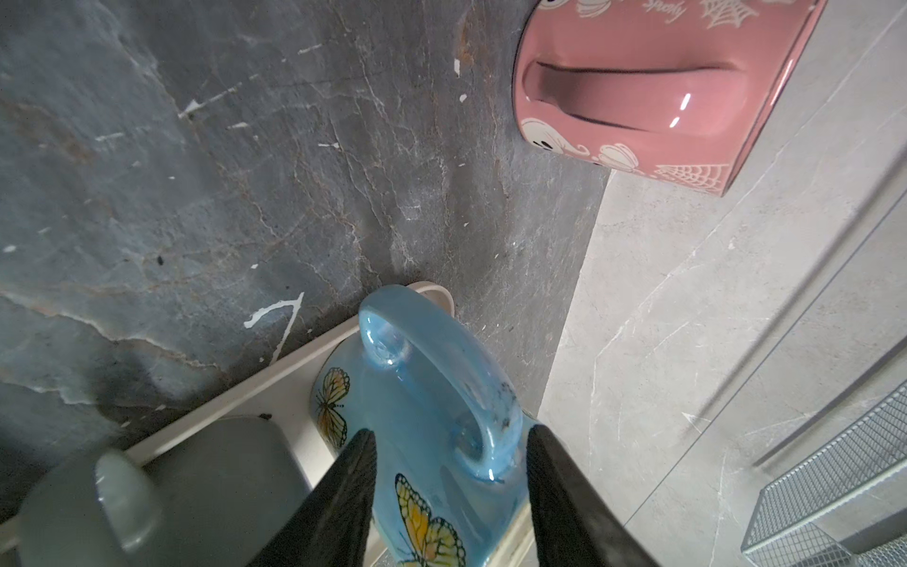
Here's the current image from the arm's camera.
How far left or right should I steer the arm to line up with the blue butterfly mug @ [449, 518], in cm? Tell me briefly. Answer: Close to 0.1 cm left.
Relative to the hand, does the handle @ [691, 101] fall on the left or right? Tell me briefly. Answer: Right, as far as I can tell.
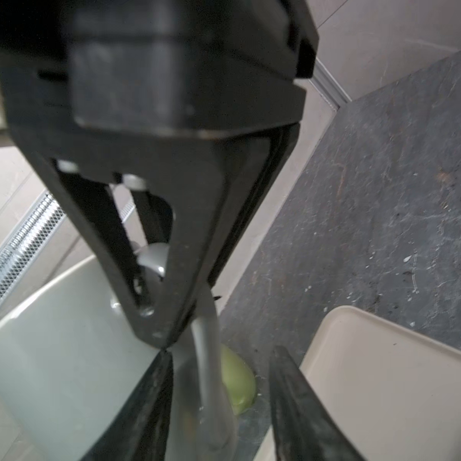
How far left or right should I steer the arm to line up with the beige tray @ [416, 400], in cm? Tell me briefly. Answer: Close to 18.1 cm right.
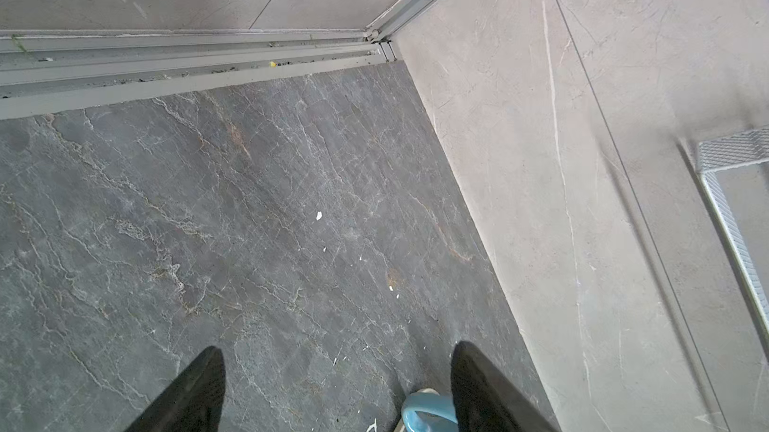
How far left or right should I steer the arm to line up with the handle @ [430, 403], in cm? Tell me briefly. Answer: Close to 8.6 cm right.
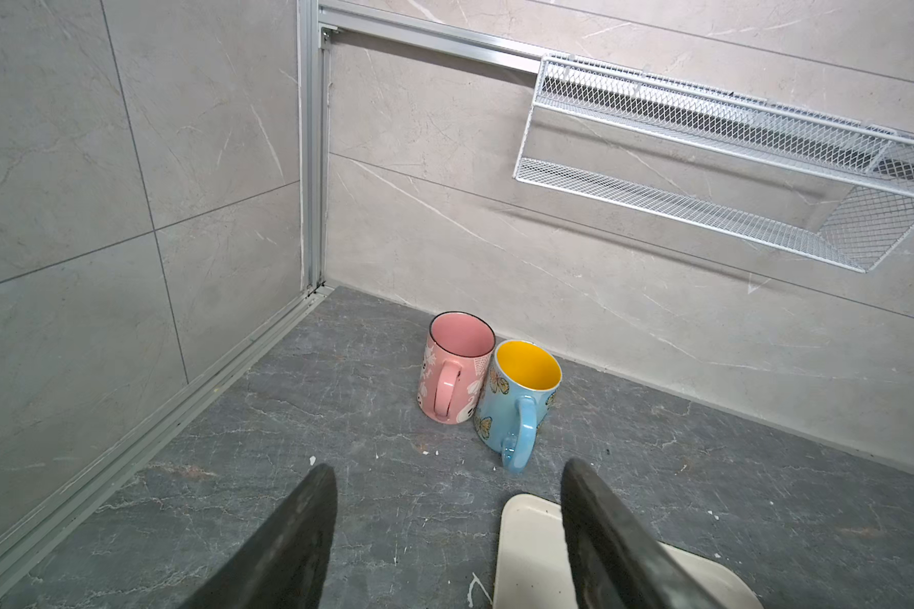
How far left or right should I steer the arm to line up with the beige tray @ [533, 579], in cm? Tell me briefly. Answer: Close to 8.3 cm right.
